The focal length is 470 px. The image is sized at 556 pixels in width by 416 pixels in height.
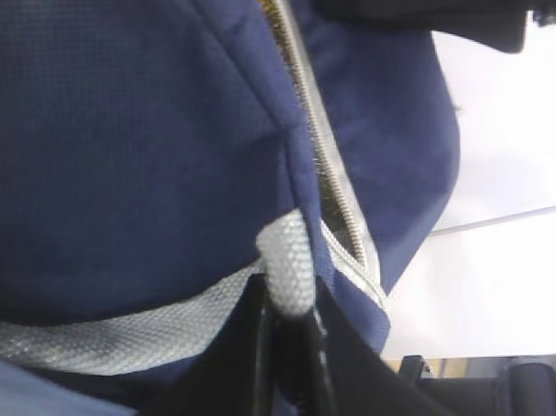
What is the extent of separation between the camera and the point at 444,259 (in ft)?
3.001

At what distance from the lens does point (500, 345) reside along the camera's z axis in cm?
88.5

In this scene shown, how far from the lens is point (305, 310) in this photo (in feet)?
0.318

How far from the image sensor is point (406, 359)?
1.929ft

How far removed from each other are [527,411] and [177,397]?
1.607 feet

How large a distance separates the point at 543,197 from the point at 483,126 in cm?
17.0

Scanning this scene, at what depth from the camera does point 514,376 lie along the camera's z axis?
49.2cm

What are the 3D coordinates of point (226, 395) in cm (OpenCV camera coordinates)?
(-0.7, 2.7, 7.0)

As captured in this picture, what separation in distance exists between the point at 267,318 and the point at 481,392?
19.41 inches

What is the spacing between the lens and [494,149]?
0.745 meters

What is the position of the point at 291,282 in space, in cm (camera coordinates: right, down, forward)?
(0.3, 1.5, 9.7)

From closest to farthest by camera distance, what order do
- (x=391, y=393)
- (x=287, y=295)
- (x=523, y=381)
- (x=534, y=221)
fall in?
(x=391, y=393) → (x=287, y=295) → (x=523, y=381) → (x=534, y=221)

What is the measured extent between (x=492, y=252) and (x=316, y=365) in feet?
2.886

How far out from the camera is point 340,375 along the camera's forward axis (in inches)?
2.98

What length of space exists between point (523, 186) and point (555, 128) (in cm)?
12.4

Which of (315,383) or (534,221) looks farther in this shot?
(534,221)

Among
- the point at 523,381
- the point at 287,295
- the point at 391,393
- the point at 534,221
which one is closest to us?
the point at 391,393

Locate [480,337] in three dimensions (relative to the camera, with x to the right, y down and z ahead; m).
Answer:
(0.380, 0.243, 0.904)

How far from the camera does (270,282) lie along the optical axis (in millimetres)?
100

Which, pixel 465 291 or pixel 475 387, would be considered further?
pixel 465 291

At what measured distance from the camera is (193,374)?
3.00 inches

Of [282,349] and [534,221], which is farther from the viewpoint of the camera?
[534,221]

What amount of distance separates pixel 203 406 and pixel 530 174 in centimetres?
81.1
